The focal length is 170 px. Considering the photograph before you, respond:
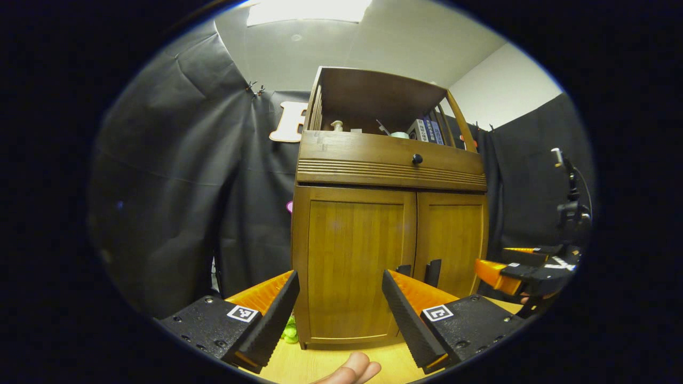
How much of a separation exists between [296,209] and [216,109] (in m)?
0.649

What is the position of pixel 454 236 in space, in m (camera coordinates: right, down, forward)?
(0.288, 0.120, 0.354)

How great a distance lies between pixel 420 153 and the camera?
15.06 inches

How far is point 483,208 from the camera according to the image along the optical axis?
1.215 ft

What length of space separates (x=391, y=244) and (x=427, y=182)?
0.184 metres

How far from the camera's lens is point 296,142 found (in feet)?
2.585

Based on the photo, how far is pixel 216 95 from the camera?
0.460m

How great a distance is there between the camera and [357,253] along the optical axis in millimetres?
323

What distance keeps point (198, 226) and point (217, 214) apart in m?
0.122

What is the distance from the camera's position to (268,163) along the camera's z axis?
0.749m

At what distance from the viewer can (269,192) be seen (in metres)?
0.727

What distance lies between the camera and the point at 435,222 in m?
0.354

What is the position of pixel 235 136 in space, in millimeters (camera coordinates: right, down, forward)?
(-484, -298, 628)

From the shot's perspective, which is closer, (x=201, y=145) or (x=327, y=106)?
(x=201, y=145)

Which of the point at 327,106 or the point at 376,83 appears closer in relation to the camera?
the point at 376,83

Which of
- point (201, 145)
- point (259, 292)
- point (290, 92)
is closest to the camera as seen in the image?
point (259, 292)

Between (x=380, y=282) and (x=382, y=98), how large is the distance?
30.17 inches

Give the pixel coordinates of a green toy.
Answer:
[290,330]
